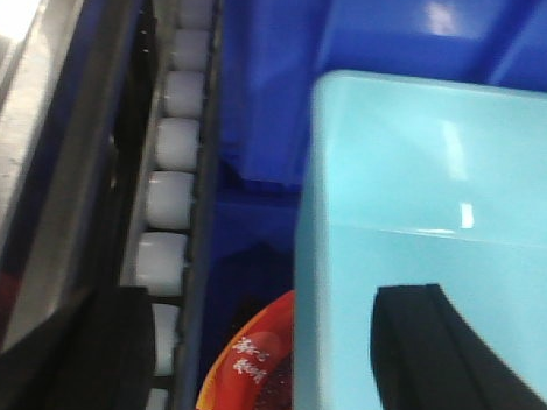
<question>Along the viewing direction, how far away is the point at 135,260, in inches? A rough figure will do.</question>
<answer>11</answer>
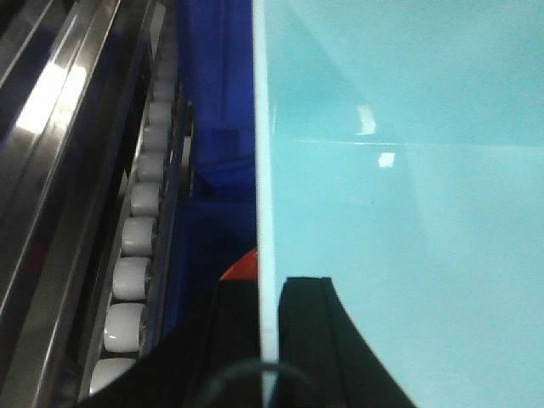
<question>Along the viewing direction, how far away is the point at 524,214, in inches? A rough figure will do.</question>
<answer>9</answer>
